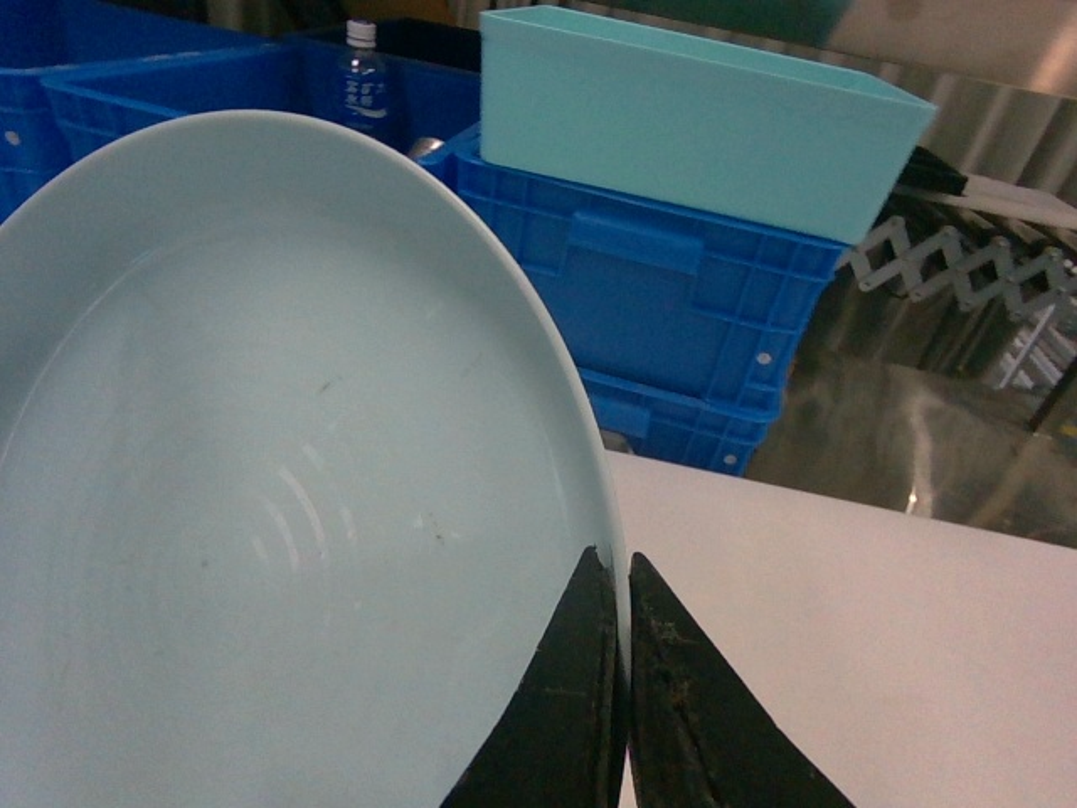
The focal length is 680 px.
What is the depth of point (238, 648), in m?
0.129
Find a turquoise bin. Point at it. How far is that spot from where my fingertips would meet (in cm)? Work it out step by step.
Where the fingertips would meet: at (607, 571), depth: about 10.1 cm
Turquoise bin: at (719, 127), depth: about 47.6 cm
Forward = object depth - fingertip depth = 47.6 - 10.1 = 37.5 cm
Right of the fingertips: about 11.3 cm
Down from the fingertips: about -23.0 cm
Distance = sqrt(forward^2 + right^2 + down^2) = sqrt(37.5^2 + 11.3^2 + (-23.0)^2) = 45.4 cm
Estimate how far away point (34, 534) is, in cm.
14.1
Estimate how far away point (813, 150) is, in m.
0.473
